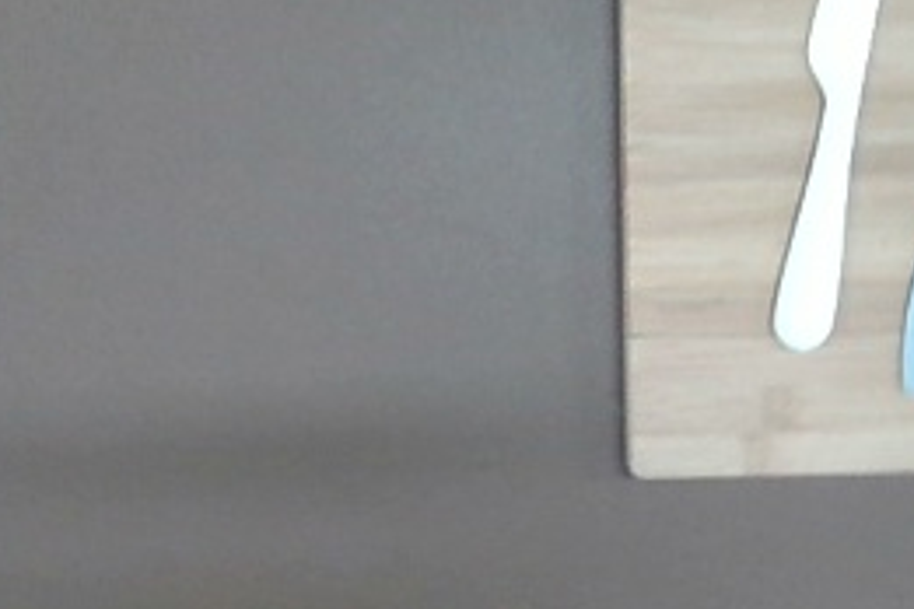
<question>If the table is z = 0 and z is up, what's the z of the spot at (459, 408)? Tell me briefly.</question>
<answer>It's 0.0 centimetres up.</answer>
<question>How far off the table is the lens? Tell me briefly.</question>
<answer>The camera is at 53.4 centimetres.</answer>
